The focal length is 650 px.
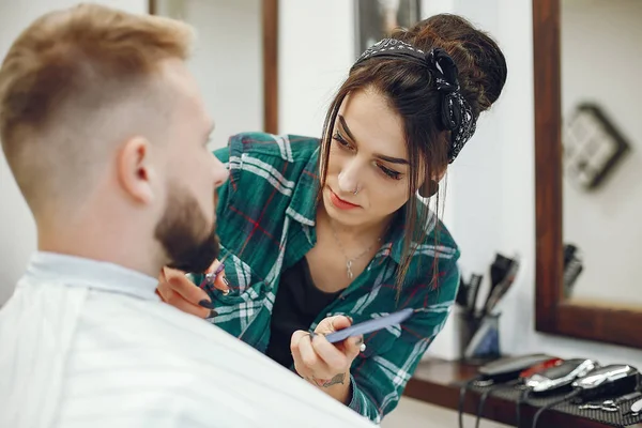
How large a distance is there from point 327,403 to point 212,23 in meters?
2.18

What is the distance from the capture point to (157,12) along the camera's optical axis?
2771 mm

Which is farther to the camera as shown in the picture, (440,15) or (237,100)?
(237,100)

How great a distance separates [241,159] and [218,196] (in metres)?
0.09

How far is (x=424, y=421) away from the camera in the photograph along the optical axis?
1.91 m

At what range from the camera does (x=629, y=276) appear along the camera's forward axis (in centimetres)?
162

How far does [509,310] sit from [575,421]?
0.58 m

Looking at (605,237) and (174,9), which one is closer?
(605,237)

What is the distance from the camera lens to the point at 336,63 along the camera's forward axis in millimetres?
2314

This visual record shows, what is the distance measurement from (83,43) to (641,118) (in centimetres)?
134

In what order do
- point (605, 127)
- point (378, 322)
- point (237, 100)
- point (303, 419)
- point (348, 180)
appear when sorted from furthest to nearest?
point (237, 100), point (605, 127), point (348, 180), point (378, 322), point (303, 419)

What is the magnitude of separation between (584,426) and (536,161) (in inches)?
29.5

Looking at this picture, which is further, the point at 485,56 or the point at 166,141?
the point at 485,56

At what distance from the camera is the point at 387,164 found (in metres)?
1.19

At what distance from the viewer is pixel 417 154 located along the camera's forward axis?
1.18 m

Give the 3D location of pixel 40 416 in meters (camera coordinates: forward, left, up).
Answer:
(0.70, 0.30, -0.22)

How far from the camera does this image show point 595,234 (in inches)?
66.7

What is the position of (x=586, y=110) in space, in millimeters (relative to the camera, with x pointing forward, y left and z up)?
(1698, -699, 271)

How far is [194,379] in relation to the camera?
72cm

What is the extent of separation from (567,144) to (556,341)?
1.79ft

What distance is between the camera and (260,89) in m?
2.64

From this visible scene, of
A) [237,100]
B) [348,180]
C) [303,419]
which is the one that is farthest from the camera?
[237,100]

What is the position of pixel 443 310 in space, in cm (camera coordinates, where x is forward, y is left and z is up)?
(140, -27, -21)
